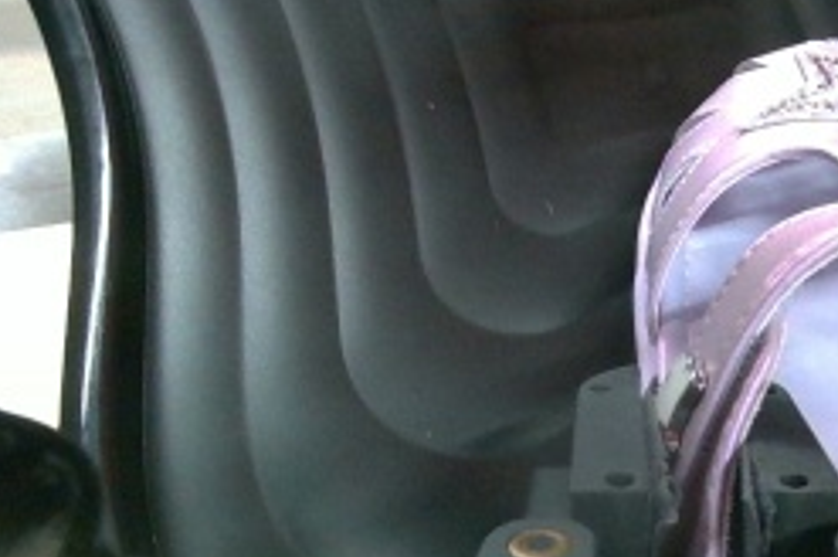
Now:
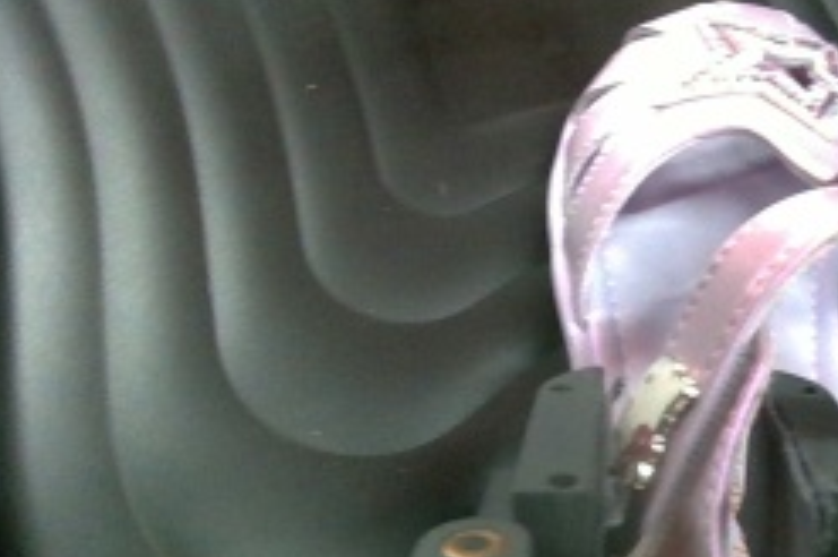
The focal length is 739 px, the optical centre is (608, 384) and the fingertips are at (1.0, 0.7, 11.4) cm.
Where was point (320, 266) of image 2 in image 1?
[434, 276]
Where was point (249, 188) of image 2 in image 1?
[372, 199]
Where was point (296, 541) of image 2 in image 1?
[408, 534]
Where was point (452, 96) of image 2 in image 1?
[561, 119]
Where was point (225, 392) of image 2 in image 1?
[347, 390]
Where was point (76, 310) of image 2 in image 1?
[216, 308]
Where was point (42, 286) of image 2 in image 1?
[187, 284]
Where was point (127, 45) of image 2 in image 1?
[267, 61]
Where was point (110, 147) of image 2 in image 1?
[249, 156]
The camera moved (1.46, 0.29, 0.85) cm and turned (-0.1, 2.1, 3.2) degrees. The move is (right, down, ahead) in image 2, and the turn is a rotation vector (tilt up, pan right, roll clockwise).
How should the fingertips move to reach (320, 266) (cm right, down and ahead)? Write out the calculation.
In image 1: (434, 276)
Lens distortion: small
Without the rotation = (434, 276) rotated by (0.1, -2.1, -3.2) degrees = (399, 284)
Parallax in x = 399 - 320 = 79 px
Pixels from centre = 399 - 608 = -209 px
Depth = (focal length * move right - pixels from centre * move ahead) / parallax = (739 * 1.46 - (-209) * 0.85) / 79 = (1078.94 - (-177.65)) / 79 = 1256.59 / 79 = 15.9 cm
Right of the camera = (x - centre x) * depth / focal length = (320 - 608) * 15.9 / 739 = -6.2 cm
Down from the camera = (y - centre y) * depth / focal length = (266 - 384) * 15.9 / 739 = -2.5 cm
From the fingertips = (right, down, depth) - fingertips = (-6.2, -2.5, 15.9) - (1.0, 0.7, 11.4) = (-7.2, -3.2, 4.5) cm
Would closing now pinch that exact spot? no
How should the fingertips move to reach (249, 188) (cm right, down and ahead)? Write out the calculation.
In image 1: (372, 199)
Lens distortion: small
Without the rotation = (372, 199) rotated by (0.1, -2.1, -3.2) degrees = (331, 210)
Parallax in x = 331 - 249 = 82 px
Pixels from centre = 331 - 608 = -277 px
Depth = (focal length * move right - pixels from centre * move ahead) / parallax = (739 * 1.46 - (-277) * 0.85) / 82 = (1078.94 - (-235.45)) / 82 = 1314.39 / 82 = 16.0 cm
Right of the camera = (x - centre x) * depth / focal length = (249 - 608) * 16.0 / 739 = -7.8 cm
Down from the camera = (y - centre y) * depth / focal length = (188 - 384) * 16.0 / 739 = -4.2 cm
From the fingertips = (right, down, depth) - fingertips = (-7.8, -4.2, 16.0) - (1.0, 0.7, 11.4) = (-8.8, -4.9, 4.6) cm
Would closing now pinch that exact spot? no
